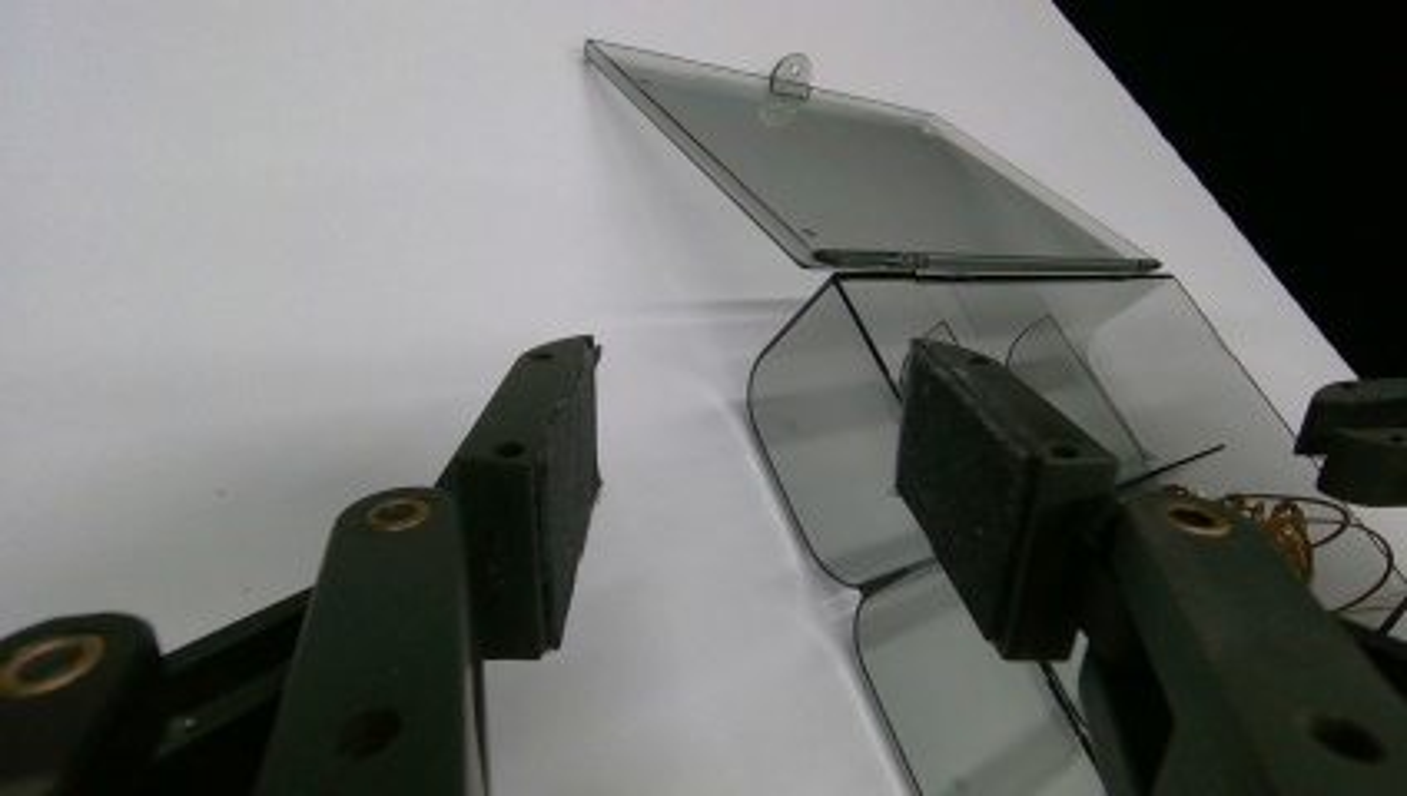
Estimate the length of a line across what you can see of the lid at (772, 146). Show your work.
Actual size ≈ 14.7 cm
Endpoints: (598, 68), (1049, 271)
Apparent size = √((1049 - 598)² + (271 - 68)²) = 495 px
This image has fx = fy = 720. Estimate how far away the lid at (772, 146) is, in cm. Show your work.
Distance from the camera = focal length · actual size / apparent size = 720 · 14.7 / 495 = 21.4 cm
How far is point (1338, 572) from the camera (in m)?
0.230
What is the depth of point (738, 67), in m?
0.274
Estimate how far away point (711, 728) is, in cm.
13.9
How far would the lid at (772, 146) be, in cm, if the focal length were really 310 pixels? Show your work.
Distance from the camera = focal length · actual size / apparent size = 310 · 14.7 / 495 = 9.2 cm
